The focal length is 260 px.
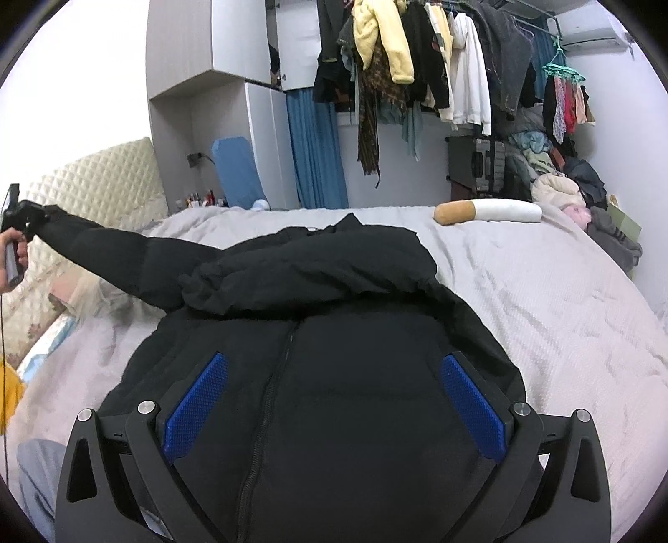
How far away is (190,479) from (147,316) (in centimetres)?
43.0

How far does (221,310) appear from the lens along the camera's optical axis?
15.89 inches

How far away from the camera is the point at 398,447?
7.68 inches

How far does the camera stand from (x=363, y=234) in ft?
1.515

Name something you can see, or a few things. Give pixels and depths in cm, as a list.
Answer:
- long pillow (489,211): 70.6 cm
- sleeve (117,255): 38.1 cm
- bed (543,301): 37.3 cm
- jacket (326,355): 31.3 cm

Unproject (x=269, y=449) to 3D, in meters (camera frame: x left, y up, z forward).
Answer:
(0.059, -0.162, 0.201)

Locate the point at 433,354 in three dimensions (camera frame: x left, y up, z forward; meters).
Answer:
(-0.134, -0.097, 0.306)

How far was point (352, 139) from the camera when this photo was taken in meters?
2.030

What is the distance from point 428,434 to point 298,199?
7.479 ft

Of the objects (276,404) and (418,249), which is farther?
(418,249)

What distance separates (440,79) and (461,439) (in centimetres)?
133.8

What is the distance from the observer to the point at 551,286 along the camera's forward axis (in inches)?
16.00

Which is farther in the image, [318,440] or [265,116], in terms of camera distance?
[265,116]

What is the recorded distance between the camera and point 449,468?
0.549 feet

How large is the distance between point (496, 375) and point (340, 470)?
21.0cm

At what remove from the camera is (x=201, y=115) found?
1260 millimetres

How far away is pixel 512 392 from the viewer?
217 mm

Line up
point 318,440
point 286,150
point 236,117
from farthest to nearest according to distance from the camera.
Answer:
point 286,150 → point 236,117 → point 318,440
